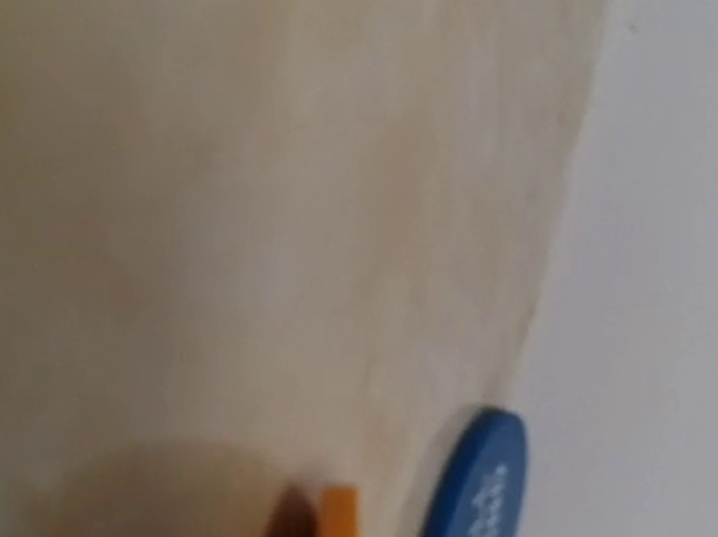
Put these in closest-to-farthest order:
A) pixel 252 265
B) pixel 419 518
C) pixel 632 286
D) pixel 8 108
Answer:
pixel 8 108 < pixel 252 265 < pixel 419 518 < pixel 632 286

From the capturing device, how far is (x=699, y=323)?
0.204 m

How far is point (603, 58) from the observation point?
0.219 m

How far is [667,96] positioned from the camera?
8.73 inches

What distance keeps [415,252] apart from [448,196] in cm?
1.2

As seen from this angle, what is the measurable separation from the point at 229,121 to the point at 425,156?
46 mm

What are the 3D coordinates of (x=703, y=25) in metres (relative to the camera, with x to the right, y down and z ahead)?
(0.083, -0.058, 0.225)

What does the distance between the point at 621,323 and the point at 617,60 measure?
63 millimetres

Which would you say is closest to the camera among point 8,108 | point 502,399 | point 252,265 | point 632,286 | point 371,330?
point 8,108

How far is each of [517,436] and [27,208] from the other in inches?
5.15

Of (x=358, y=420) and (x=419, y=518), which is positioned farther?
(x=419, y=518)

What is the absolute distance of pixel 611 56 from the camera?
225 millimetres

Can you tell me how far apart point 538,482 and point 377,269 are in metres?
0.102

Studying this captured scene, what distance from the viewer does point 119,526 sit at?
0.080m

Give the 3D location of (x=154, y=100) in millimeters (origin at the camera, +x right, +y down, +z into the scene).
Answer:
(-16, -13, 73)

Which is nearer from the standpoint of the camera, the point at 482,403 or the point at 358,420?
the point at 358,420

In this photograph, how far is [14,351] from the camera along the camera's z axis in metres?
0.065

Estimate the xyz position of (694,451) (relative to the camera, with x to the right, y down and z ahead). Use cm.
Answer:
(7.0, 3.8, 19.7)

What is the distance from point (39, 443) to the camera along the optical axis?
0.069 meters

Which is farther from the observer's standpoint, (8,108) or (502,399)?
(502,399)

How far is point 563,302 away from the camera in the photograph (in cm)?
20.9

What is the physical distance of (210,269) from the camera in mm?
84

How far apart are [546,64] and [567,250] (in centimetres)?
5.3
